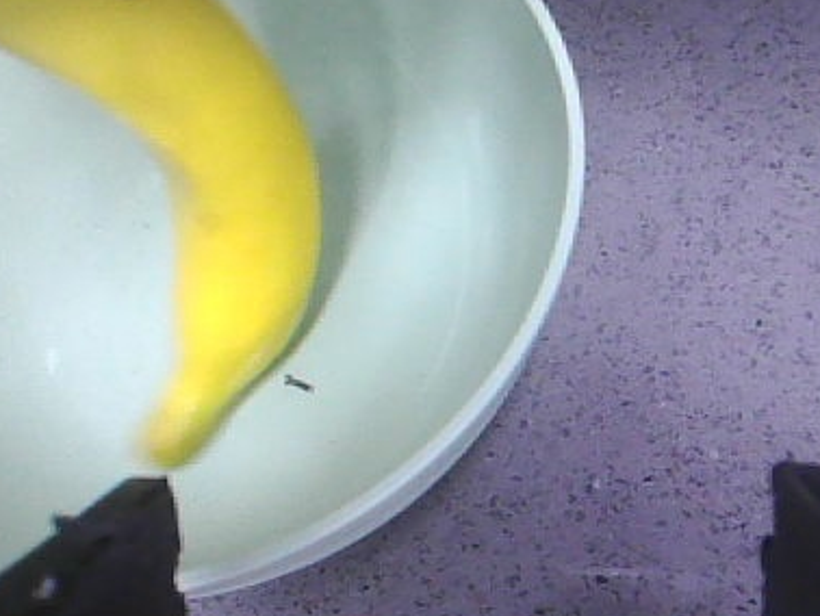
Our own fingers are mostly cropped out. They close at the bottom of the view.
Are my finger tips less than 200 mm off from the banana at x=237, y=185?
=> Yes.
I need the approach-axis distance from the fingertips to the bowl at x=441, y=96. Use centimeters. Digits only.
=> 20.4
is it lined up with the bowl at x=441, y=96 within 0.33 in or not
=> No.
